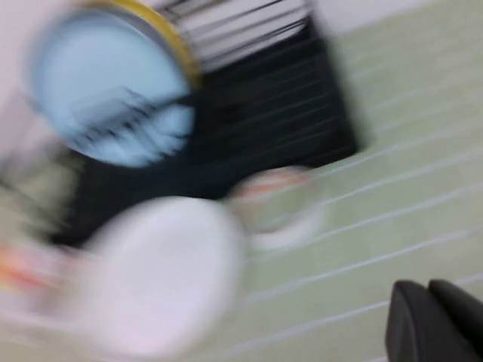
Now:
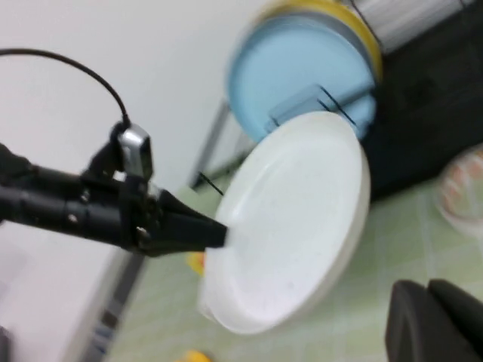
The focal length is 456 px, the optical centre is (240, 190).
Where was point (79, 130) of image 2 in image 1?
out of view
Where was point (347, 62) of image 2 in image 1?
[163, 71]
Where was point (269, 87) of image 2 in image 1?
[80, 83]
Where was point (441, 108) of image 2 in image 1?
[247, 130]
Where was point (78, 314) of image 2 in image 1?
out of view
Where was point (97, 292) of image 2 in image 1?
out of view
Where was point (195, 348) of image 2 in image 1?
out of view
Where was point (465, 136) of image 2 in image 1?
[263, 159]
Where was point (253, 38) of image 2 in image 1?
[64, 27]
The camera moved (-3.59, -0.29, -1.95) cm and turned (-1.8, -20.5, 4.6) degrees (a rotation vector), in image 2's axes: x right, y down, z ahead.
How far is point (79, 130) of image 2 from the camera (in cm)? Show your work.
Match in image 1: out of view, so can't triangulate
Depth ≈ 98.5 cm
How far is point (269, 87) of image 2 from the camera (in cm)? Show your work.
Match in image 1: (80, 83)
Lens distortion: small
Corrected for the turn = (80, 83) rotated by (1.8, 20.5, -4.6) degrees = (241, 81)
Disparity in x = 241 − 269 = -28 px
Pixels from centre = 241 − 240 = 1 px
Depth = (focal length × move right − pixels from centre × move ahead) / disparity = (456 × (-3.59) − 1 × (-1.95)) / (-28) = (-1637.04 − (-1.95)) / (-28) = -1635.09 / (-28) = 58.4 cm
